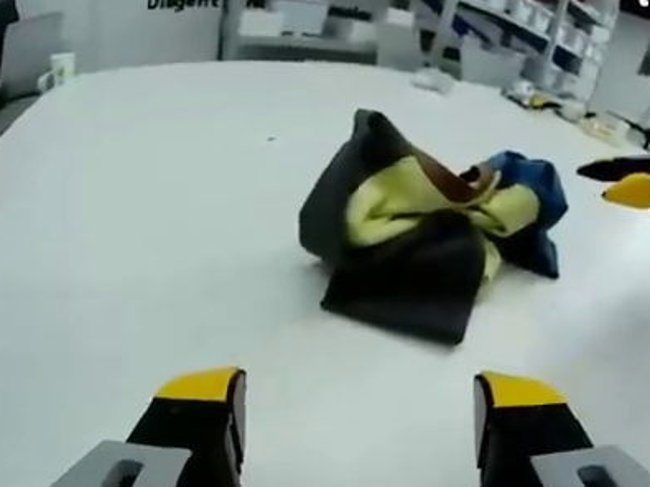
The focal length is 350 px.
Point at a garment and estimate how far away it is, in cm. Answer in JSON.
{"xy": [412, 236], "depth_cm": 25.1}
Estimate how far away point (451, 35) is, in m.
2.900
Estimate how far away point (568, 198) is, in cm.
50.9
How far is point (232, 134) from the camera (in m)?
0.448
